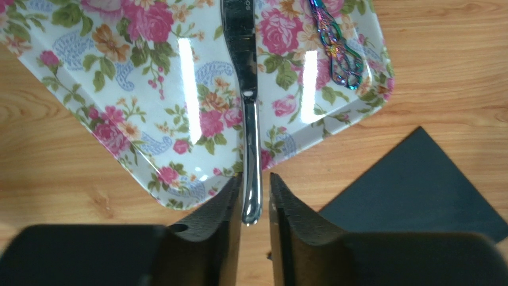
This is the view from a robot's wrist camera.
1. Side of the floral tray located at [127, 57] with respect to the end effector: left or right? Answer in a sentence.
The floral tray located at [127, 57] is positioned to the gripper's left.
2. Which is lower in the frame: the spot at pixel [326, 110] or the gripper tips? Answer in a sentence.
The gripper tips are lower in the frame.
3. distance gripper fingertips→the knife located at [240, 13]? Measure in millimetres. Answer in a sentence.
From the end effector fingertips to the knife located at [240, 13] it is 109 millimetres.
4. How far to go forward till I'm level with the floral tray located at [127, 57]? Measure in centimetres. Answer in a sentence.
Along where the gripper points, the separation between its tips and the floral tray located at [127, 57] is 8.2 centimetres.
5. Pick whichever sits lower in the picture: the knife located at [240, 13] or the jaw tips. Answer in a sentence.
In the picture, the jaw tips appear lower than the knife located at [240, 13].
